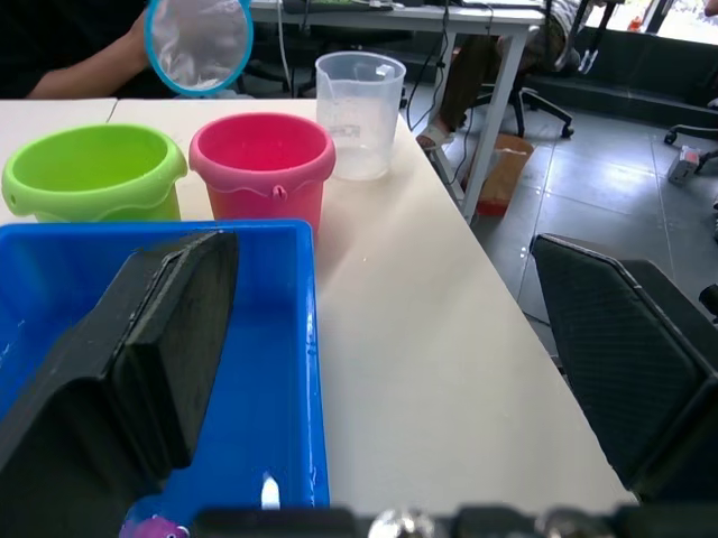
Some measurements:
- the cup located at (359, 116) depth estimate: 45.1 cm
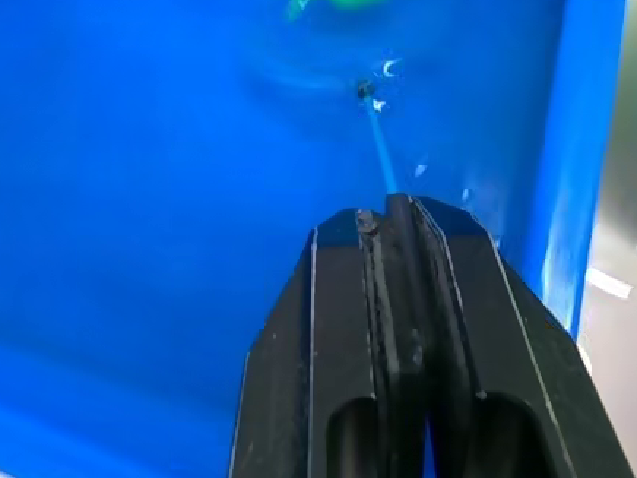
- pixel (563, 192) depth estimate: 9.2 cm
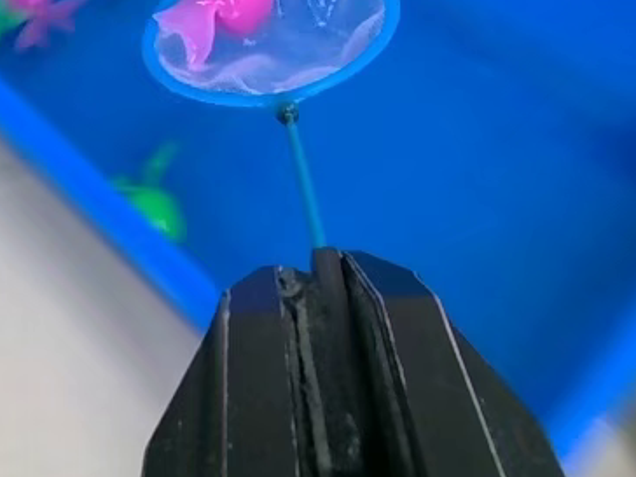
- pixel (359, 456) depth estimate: 6.2 cm
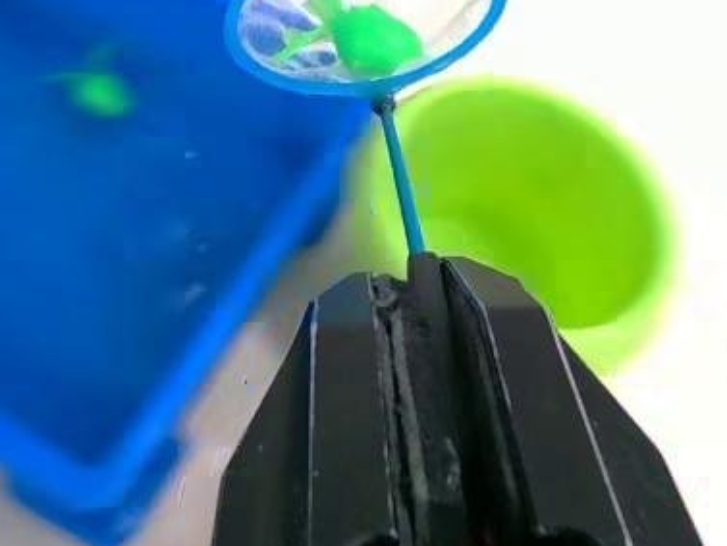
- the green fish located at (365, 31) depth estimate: 18.7 cm
